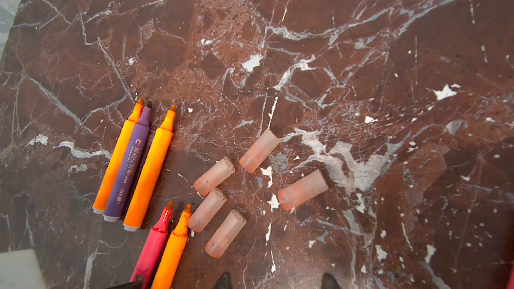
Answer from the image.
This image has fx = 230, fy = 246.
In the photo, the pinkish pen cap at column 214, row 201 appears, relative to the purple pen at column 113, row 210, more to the right.
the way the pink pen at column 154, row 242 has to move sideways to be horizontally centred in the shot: right.
